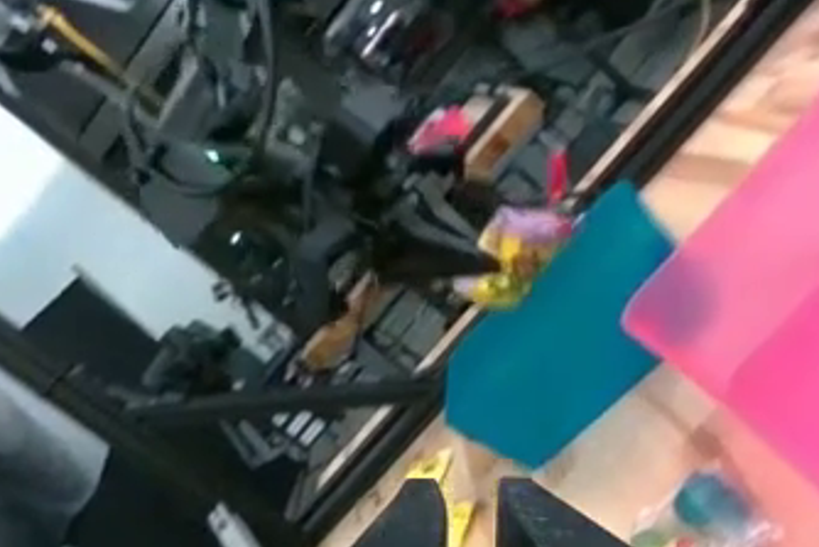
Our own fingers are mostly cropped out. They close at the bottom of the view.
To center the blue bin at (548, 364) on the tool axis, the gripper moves 7.3 cm right and 10.4 cm down.
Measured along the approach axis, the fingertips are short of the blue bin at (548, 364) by 37.1 cm.
